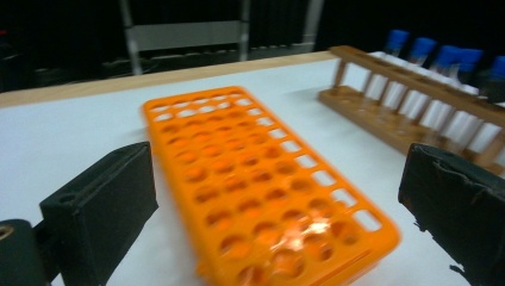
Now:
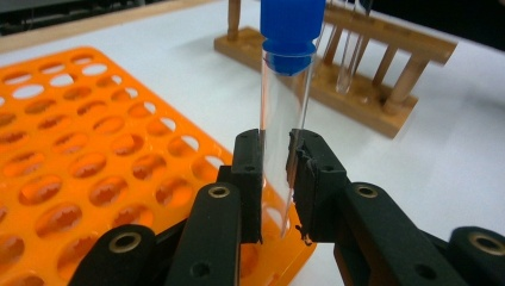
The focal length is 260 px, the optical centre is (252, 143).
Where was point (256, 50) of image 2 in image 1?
[354, 105]
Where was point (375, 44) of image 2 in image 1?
[465, 115]
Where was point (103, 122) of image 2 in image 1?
[253, 136]
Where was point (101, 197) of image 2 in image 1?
[256, 179]
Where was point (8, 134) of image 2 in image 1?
[201, 132]
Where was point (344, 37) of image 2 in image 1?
[437, 106]
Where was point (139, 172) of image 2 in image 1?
[278, 170]
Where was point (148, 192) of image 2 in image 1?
[286, 183]
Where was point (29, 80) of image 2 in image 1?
[206, 102]
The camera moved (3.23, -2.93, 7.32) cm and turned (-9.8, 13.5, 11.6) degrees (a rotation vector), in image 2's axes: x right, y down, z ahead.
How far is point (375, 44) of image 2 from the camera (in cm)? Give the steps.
Match in image 1: (465, 115)
Lens distortion: small
With the camera's turn undone = (465, 115) rotated by (9.8, -13.5, -11.6) degrees = (372, 43)
Disparity in x = 372 - 375 = -3 px, too small to triangulate
Depth ~ 39.4 cm
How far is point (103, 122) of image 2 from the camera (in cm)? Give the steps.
Match in image 1: (253, 136)
Lens distortion: small
With the camera's turn undone = (253, 136) rotated by (9.8, -13.5, -11.6) degrees = (184, 96)
Disparity in x = 184 - 103 = 81 px
Pixels from centre = 184 - 252 = -68 px
Depth = (focal length * move right - pixels from centre * move ahead) / disparity = (260 * 3.23 - (-68) * 7.32) / 81 = (839.8 - (-497.76)) / 81 = 1337.56 / 81 = 16.5 cm
